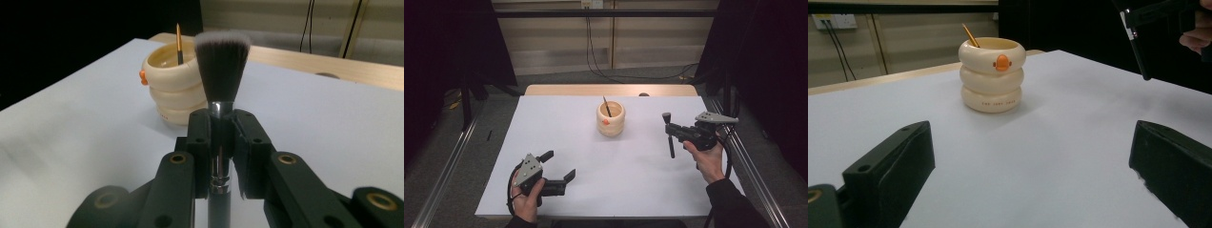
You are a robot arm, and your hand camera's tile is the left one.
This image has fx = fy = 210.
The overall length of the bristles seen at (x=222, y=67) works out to 1 inch.
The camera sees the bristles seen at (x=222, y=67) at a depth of 3 inches.
